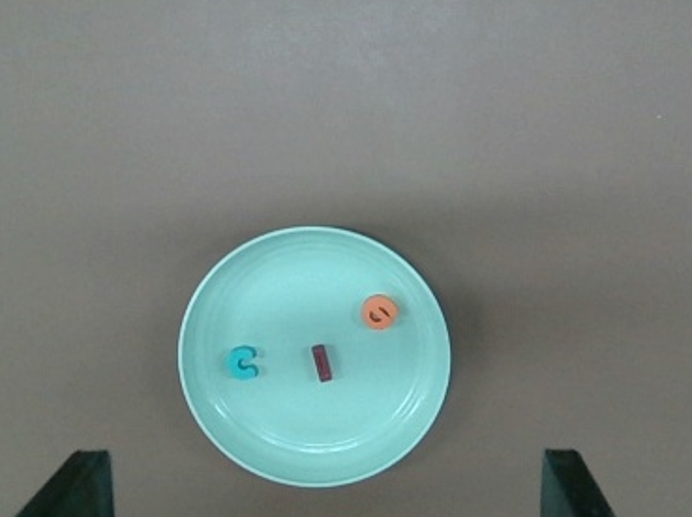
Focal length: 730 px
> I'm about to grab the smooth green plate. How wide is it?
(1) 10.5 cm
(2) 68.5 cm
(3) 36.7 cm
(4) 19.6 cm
(4)
